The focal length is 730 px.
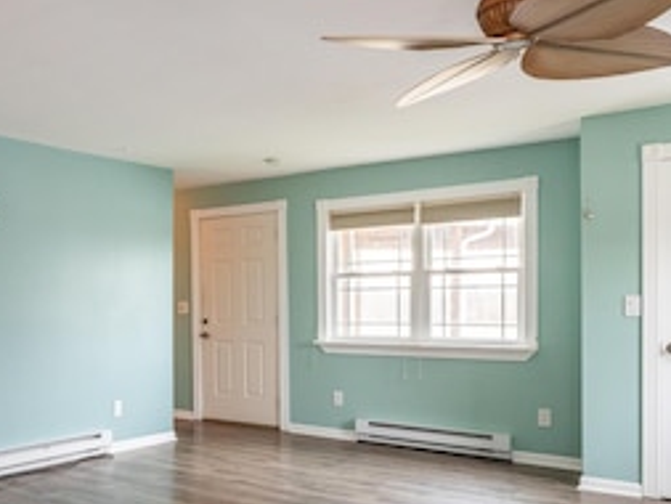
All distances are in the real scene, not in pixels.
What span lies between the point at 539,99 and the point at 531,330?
196 centimetres

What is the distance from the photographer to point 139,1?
284cm

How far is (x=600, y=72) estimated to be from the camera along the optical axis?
280 centimetres

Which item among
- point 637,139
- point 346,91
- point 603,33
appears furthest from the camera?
point 637,139

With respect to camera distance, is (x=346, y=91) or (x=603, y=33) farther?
(x=346, y=91)

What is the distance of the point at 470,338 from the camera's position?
6.19m

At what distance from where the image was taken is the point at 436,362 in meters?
6.23

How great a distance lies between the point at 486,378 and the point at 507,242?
1066 millimetres

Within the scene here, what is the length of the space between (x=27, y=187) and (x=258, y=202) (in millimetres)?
2612

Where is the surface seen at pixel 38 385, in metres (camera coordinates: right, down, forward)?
(-2.18, 0.98, 4.95)

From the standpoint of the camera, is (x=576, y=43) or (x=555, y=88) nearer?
(x=576, y=43)

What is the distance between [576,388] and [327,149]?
2.54 metres

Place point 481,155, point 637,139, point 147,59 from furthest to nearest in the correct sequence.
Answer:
1. point 481,155
2. point 637,139
3. point 147,59

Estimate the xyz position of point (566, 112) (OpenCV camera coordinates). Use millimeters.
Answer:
(1355, -839, 5025)

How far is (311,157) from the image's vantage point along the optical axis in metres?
6.18

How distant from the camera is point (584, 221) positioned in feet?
16.8

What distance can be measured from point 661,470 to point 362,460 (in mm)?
1923

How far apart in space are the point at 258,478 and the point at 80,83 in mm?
2820

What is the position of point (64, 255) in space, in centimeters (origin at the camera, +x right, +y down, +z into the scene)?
(-206, 3, 524)

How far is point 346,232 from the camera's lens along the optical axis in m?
6.75

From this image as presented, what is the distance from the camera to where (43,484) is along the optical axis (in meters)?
4.44

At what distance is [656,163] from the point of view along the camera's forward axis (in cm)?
496

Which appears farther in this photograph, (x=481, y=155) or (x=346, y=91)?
(x=481, y=155)
